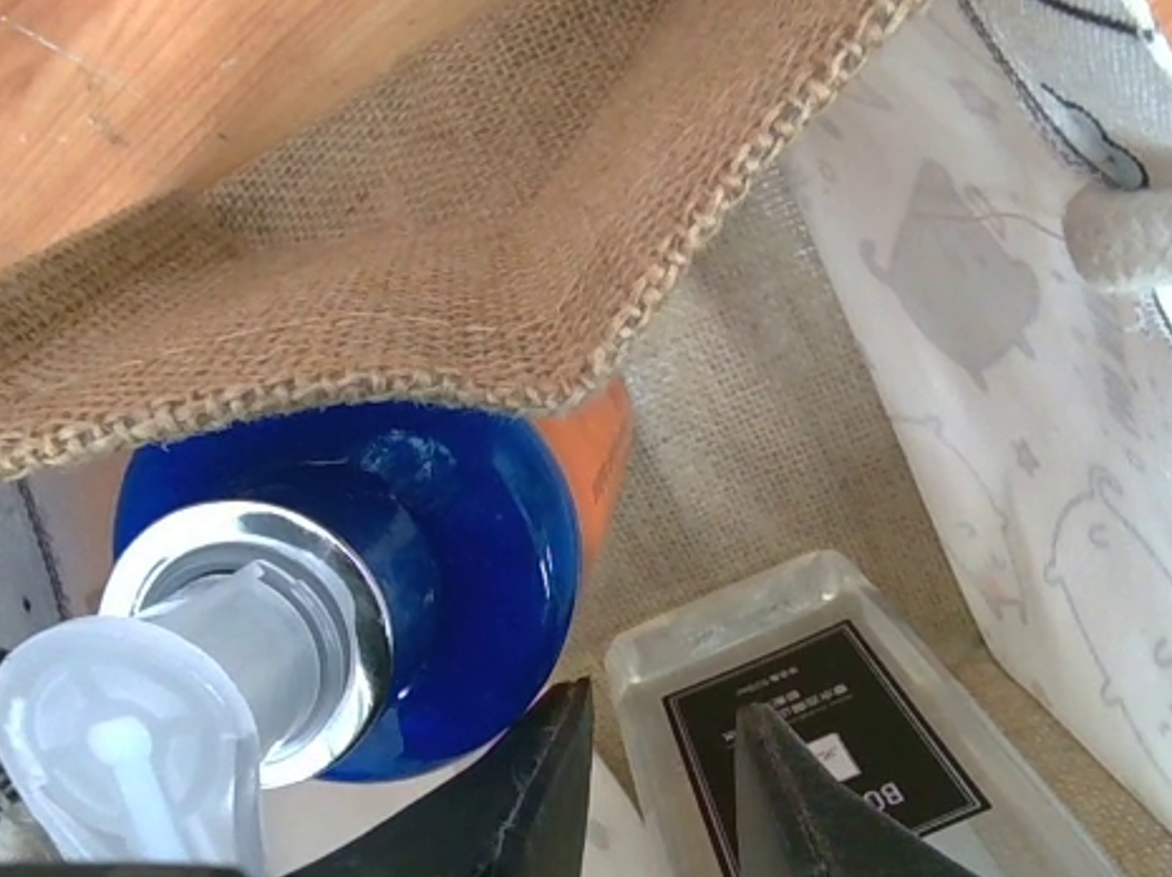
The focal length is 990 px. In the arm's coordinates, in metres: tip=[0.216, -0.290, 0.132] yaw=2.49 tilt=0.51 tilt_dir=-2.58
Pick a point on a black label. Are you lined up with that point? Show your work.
Black label: pixel (825, 681)
Spot straight below the gripper: (582, 483)
Error right in the image ≈ 0.050 m
Error up in the image ≈ -0.032 m
Image right, in the arm's axes = (cos(yaw), sin(yaw)) = (cos(2.49), sin(2.49)) = (-0.795, 0.606)
Image up, in the arm's axes = (-sin(yaw), cos(yaw)) = (-0.606, -0.795)
Move = error right · image right + error up · image up = 0.050 · (-0.795, 0.606) + (-0.032) · (-0.606, -0.795) = (-0.020, 0.056) m
Target = tip + move = (0.216, -0.290) + (-0.020, 0.056) = (0.196, -0.234) m
Distance to move = √((-0.020)² + 0.056²) = 0.059 m
Lined up (within 0.02 m)? 0.059 ≥ 0.02, so no
